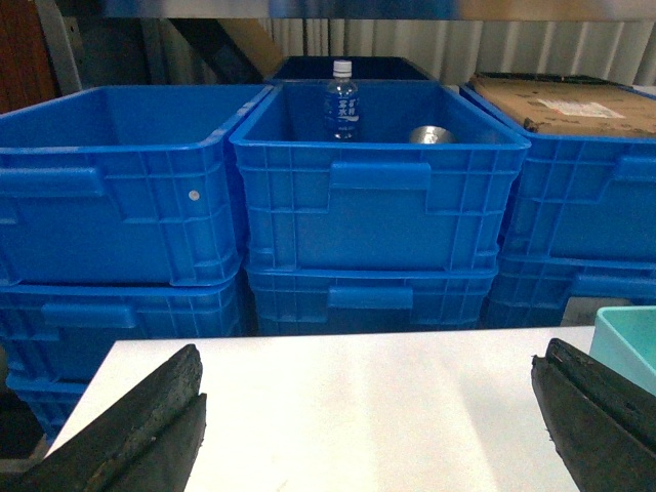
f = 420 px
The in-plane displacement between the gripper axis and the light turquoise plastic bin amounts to 0.219 meters right and 0.163 meters down.
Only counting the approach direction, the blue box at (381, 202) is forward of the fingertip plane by 0.344 meters.
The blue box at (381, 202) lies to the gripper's right.
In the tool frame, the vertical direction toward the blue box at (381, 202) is down.
